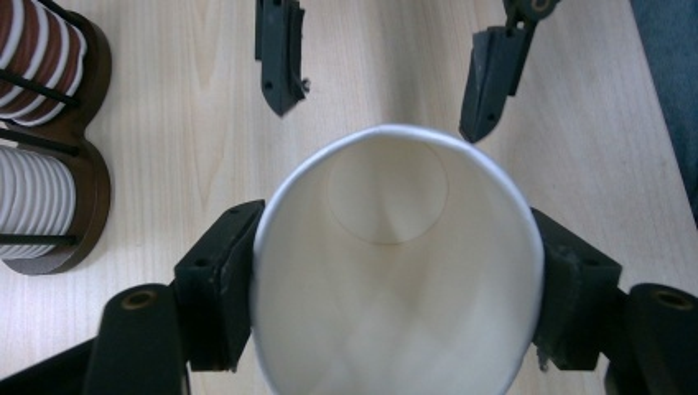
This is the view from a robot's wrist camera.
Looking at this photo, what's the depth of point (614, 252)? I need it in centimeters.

16.9 cm.

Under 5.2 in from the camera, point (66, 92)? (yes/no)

No.

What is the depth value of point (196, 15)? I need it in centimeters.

25.9 cm.

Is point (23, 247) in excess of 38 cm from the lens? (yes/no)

No.

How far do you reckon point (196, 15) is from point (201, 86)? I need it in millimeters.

57 mm.

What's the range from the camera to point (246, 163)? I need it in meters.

0.231 m.

